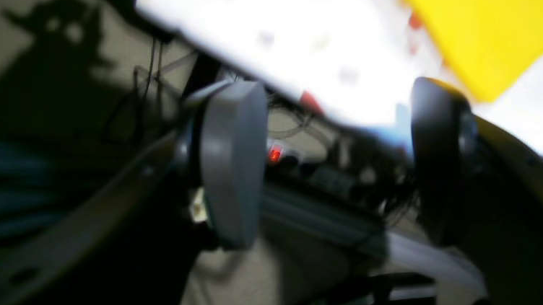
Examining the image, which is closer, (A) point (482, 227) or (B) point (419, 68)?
(A) point (482, 227)

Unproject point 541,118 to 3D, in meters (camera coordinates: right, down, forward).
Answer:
(0.127, -0.015, 0.169)

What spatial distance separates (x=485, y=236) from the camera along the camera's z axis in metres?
0.08

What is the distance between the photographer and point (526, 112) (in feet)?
0.56

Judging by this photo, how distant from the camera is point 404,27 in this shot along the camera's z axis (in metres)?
0.18

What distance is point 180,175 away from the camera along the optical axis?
8.9cm

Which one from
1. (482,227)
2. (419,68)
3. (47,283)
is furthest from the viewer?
(419,68)

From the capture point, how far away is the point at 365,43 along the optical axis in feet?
0.58

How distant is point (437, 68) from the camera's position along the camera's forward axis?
17.5 cm

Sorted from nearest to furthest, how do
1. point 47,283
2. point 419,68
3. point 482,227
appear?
1. point 47,283
2. point 482,227
3. point 419,68

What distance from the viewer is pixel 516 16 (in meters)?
0.17

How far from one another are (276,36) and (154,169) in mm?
112

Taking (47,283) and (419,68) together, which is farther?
(419,68)

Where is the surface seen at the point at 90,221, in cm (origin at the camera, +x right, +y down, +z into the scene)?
(-3.0, 1.1, 7.3)

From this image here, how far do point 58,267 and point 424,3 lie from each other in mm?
173

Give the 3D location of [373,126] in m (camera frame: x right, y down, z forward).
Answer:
(0.047, -0.012, 0.177)

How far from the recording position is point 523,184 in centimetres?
6.5

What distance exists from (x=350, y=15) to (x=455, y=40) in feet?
0.17

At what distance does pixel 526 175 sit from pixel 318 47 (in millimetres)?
127

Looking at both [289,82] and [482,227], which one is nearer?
[482,227]

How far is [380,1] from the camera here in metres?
0.18

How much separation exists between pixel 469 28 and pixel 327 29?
0.07m
